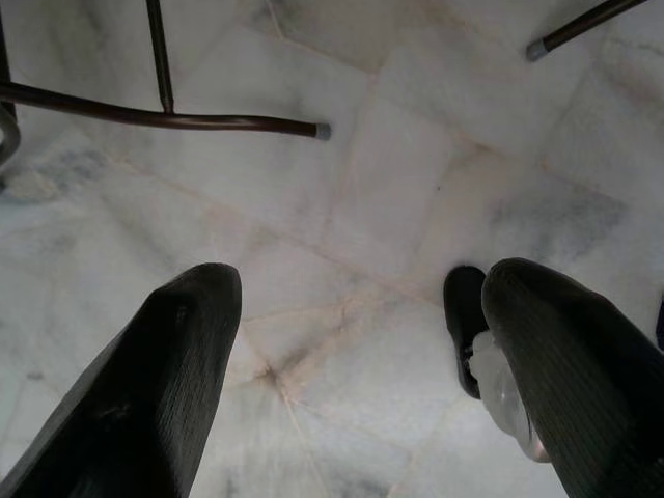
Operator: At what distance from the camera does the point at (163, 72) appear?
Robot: Its depth is about 73.4cm.
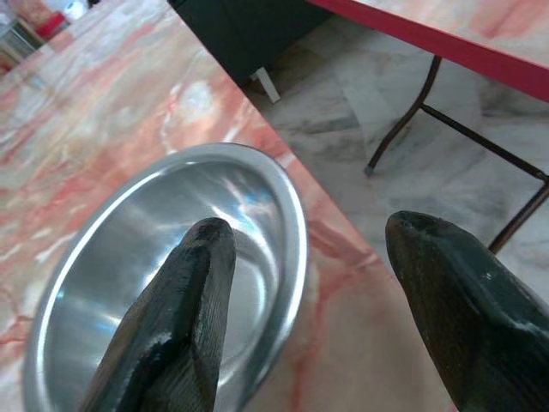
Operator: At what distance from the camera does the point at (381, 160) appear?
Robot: Its depth is about 113.0cm.
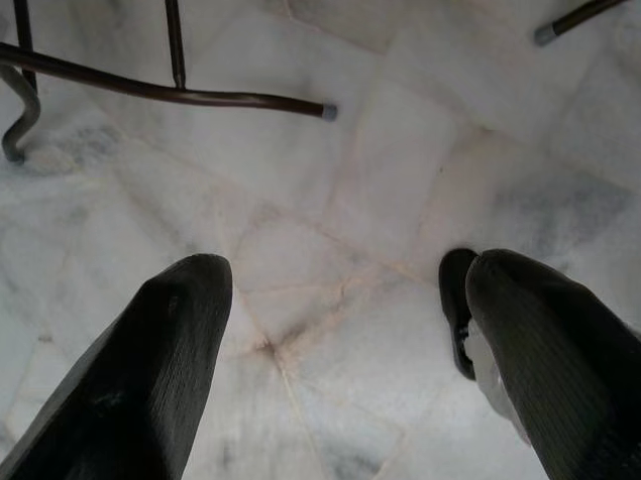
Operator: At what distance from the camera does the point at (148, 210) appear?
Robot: Its depth is about 76.9cm.
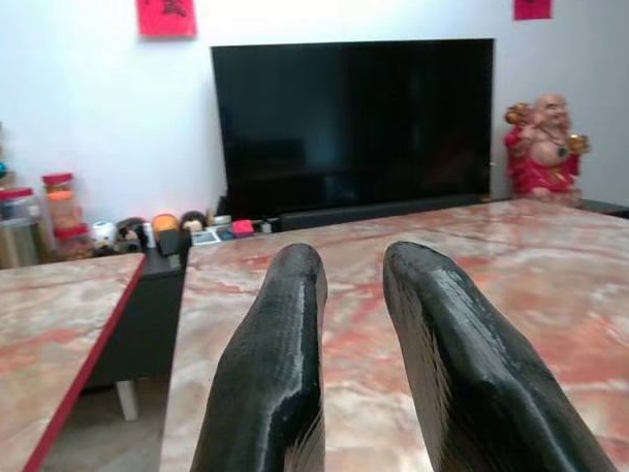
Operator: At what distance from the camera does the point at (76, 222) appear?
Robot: Its depth is about 141.3cm.
